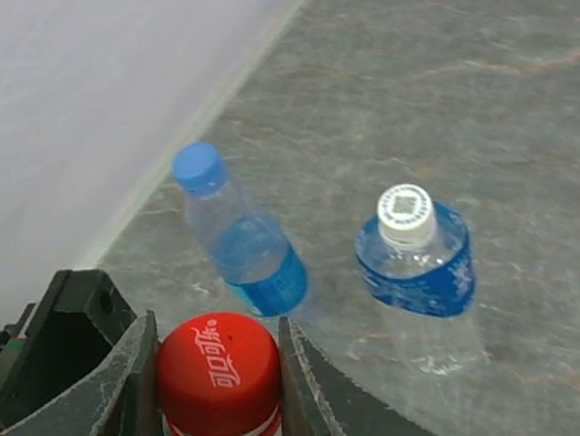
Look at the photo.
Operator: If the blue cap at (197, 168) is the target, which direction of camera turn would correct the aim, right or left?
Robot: left
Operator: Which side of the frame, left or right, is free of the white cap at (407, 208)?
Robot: left
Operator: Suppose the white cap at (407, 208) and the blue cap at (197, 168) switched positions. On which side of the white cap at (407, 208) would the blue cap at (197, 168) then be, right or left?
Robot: right
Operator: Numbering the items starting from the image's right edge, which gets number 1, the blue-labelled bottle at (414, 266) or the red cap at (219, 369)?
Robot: the blue-labelled bottle
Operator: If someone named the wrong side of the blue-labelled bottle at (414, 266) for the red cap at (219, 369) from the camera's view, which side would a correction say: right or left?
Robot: left
